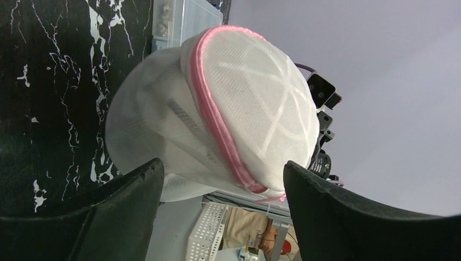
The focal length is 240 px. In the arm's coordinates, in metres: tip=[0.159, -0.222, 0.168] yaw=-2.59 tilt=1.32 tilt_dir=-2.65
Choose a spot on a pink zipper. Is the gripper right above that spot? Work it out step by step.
Pink zipper: pixel (217, 125)
Where the gripper would land: (19, 113)
Gap right in the picture ≈ 0.012 m
Gap up in the picture ≈ 0.020 m (as if seen from straight overhead; perspective puts the point's pixel below the landing spot)
Picture right, in the arm's axes = (cos(yaw), sin(yaw)) = (cos(-2.59), sin(-2.59)) = (-0.852, -0.524)
Picture up, in the arm's axes = (-sin(yaw), cos(yaw)) = (0.524, -0.852)
Move = gap right * picture right + gap up * picture up = 0.012 * (-0.852, -0.524) + 0.020 * (0.524, -0.852) = (0.000, -0.023) m
New position = tip + move = (0.159, -0.222) + (0.000, -0.023) = (0.159, -0.245) m
Distance to move = sqrt(0.000^2 + (-0.023)^2) = 0.023 m
Lined up (within 0.02 m)? 0.023 >= 0.02, so no
